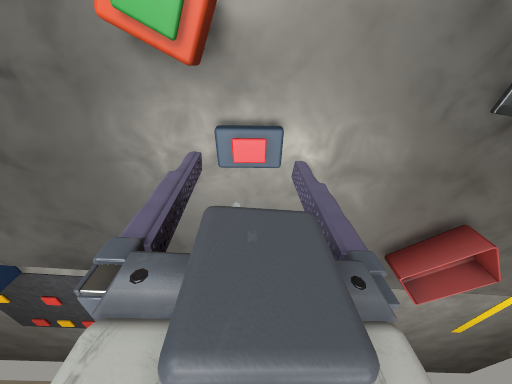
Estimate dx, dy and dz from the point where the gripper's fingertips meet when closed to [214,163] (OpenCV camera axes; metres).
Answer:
(-0.049, -0.014, 0.086)

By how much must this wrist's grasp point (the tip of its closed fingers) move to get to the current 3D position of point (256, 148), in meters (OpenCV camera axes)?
(0.007, -0.026, 0.050)

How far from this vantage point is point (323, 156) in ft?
0.812

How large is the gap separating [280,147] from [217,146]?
75mm

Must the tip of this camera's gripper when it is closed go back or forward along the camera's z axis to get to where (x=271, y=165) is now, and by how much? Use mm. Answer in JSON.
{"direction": "forward", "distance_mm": 68}

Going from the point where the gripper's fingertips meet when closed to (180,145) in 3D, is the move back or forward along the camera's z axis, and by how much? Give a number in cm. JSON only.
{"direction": "forward", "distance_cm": 7.1}

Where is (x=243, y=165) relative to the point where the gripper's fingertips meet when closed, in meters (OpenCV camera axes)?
(-0.009, -0.009, 0.068)

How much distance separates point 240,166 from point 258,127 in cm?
5.2

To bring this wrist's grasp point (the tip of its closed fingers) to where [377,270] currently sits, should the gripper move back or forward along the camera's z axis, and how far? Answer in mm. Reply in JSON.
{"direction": "back", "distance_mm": 91}

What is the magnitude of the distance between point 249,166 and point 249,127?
0.047 metres

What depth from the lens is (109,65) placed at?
19.0 cm

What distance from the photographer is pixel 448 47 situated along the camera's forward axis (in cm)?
18.3

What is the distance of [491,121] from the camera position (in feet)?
0.732

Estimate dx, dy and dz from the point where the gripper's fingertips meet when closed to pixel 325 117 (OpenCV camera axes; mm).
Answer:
(88, -64, 53)

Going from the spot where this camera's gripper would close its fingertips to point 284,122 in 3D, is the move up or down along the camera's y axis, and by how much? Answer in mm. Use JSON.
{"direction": "up", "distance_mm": 59}

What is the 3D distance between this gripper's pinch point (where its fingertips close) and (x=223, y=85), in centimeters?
10.1

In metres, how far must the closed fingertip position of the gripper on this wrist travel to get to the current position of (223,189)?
0.119

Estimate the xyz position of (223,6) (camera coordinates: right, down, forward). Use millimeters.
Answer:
(-29, -165, 166)

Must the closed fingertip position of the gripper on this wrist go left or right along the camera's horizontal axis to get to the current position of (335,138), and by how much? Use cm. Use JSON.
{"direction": "right", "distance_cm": 10.6}

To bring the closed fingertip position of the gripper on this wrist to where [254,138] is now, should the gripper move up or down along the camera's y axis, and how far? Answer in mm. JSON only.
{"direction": "up", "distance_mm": 37}
